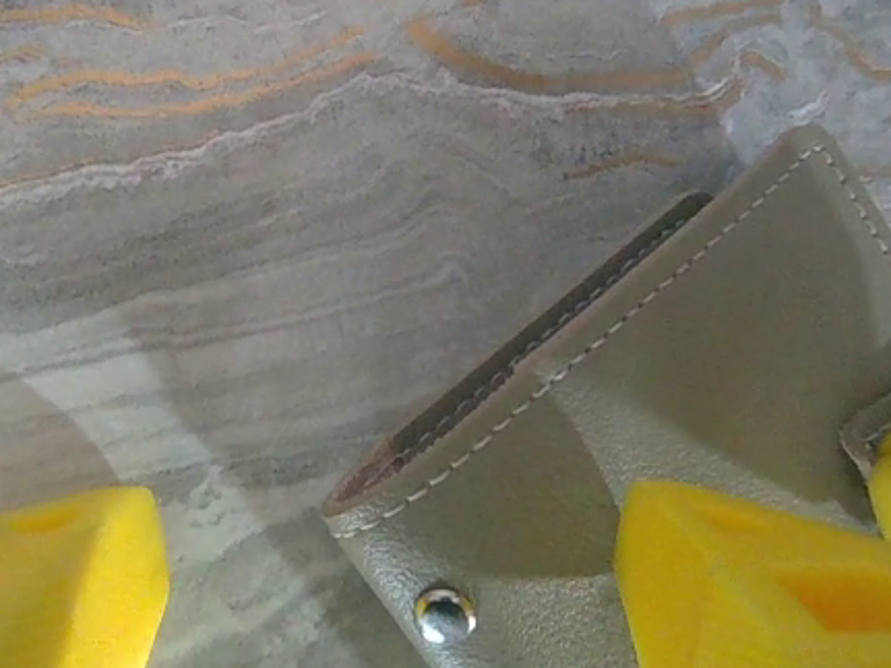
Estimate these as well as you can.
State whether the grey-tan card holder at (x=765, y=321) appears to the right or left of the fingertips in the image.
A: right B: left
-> A
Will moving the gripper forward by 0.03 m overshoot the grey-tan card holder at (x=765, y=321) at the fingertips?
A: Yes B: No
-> A
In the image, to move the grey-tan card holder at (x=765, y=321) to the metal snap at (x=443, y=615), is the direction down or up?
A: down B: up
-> A
